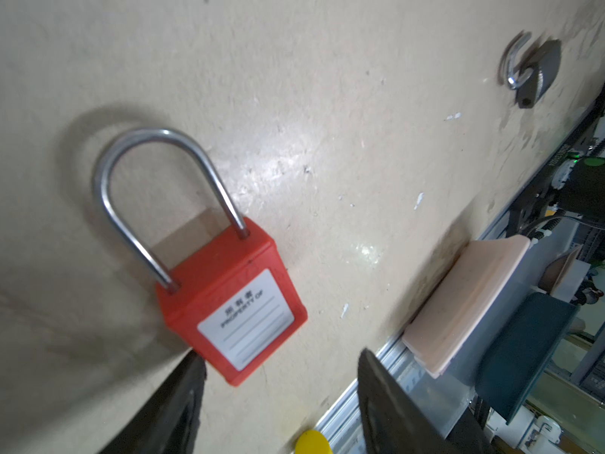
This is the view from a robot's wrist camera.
fingertips to the small black padlock seen at (534, 71) along approach axis = 134 mm.
tool tip to the red padlock seen at (236, 310) = 30 mm.
the small black padlock seen at (534, 71) side relative to gripper (left/right) = Right.
